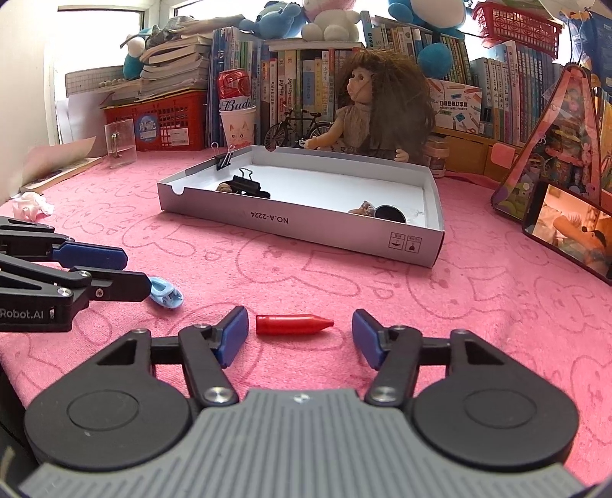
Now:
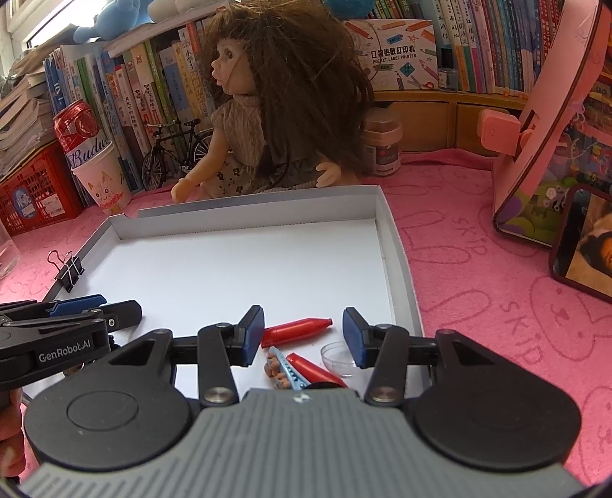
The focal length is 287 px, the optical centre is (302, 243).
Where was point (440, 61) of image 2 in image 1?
[482, 116]
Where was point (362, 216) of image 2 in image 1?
[415, 184]
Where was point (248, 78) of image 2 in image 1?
[369, 94]
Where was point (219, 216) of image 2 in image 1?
[332, 163]
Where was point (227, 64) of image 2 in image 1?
[358, 82]
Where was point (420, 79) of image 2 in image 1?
[467, 125]
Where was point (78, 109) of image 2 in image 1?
[241, 74]
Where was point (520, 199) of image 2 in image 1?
[507, 188]
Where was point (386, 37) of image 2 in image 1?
[451, 93]
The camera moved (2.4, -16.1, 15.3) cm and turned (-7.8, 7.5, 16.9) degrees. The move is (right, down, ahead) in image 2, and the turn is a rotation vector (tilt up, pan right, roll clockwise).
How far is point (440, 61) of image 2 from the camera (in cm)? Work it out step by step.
In image 1: (482, 116)
Lens distortion: too large to triangulate
Depth ≈ 28.2 cm
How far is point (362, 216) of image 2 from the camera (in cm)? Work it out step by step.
In image 1: (415, 184)
Lens distortion: too large to triangulate
Depth ≈ 25.2 cm
